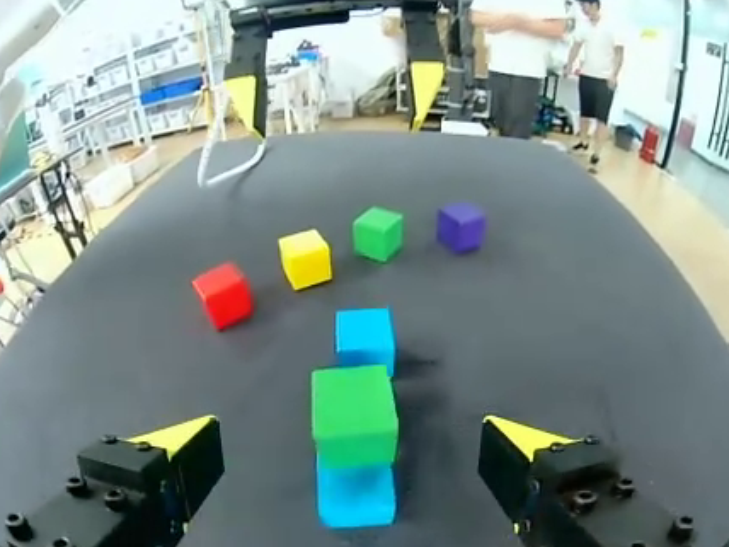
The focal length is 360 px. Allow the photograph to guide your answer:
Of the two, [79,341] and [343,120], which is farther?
[343,120]

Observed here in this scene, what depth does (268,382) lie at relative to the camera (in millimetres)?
200

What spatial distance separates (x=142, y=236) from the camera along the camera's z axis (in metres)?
0.350

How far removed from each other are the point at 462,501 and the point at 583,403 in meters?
0.097

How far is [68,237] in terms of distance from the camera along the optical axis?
1.149 meters

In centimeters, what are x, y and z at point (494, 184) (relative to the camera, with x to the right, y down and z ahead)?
(16.0, -11.1, 41.5)

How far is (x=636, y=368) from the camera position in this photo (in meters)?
0.190

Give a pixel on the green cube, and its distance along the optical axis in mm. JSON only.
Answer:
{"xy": [355, 416], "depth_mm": 119}

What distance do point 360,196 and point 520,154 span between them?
0.302 m

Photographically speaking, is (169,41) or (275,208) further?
(169,41)

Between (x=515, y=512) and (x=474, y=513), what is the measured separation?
0.255 feet

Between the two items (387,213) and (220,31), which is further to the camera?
(220,31)

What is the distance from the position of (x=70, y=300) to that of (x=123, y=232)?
0.402 ft

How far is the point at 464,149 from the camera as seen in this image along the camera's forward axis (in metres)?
0.521

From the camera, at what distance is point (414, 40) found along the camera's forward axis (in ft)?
0.587

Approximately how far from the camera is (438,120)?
3322mm

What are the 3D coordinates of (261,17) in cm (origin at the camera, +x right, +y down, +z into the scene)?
(-6.6, -16.7, 18.4)

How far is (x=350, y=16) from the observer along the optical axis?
0.660ft
